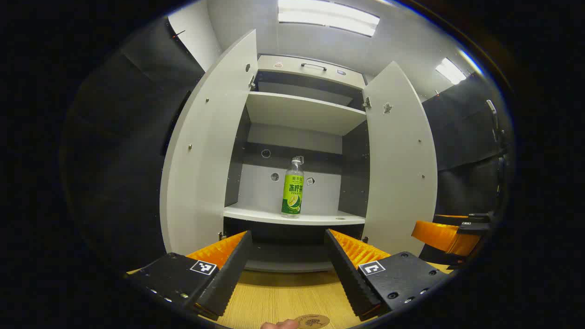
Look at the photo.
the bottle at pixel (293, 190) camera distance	0.429 metres
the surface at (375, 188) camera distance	0.419 metres
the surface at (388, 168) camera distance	0.373 metres
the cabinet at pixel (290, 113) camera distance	0.565 metres
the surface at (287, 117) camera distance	0.595 metres
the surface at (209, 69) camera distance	0.174 metres
